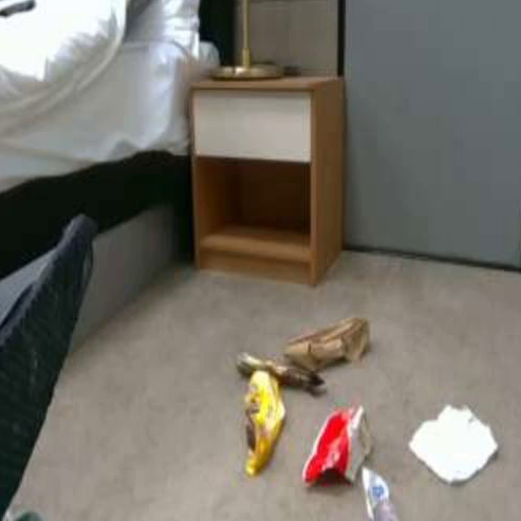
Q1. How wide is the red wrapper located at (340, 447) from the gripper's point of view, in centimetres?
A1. Looks like 8.2 centimetres.

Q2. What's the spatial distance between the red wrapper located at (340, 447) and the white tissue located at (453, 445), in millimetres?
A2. Close to 206 millimetres.

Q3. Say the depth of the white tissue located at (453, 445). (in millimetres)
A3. The white tissue located at (453, 445) sits about 853 millimetres away.

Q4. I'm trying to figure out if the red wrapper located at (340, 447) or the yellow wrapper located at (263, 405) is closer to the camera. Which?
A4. The red wrapper is closer.

